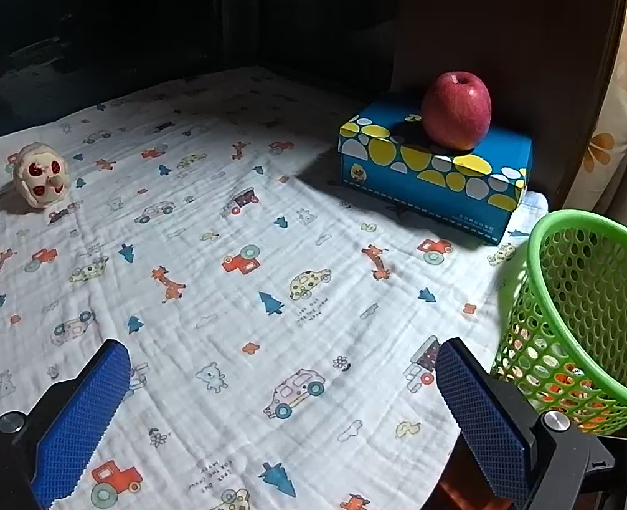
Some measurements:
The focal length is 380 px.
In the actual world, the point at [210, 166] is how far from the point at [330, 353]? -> 13.1 inches
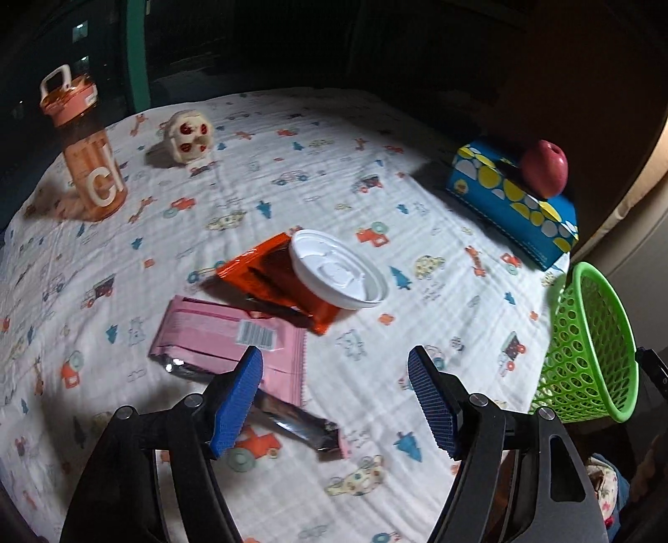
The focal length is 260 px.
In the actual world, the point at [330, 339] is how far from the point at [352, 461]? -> 4.1 inches
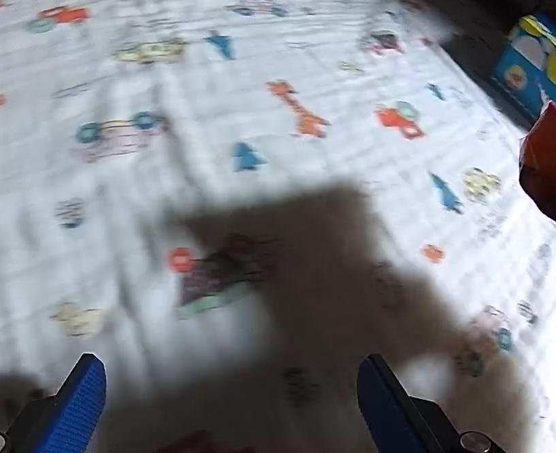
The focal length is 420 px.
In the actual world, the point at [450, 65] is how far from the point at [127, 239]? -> 13.5 inches
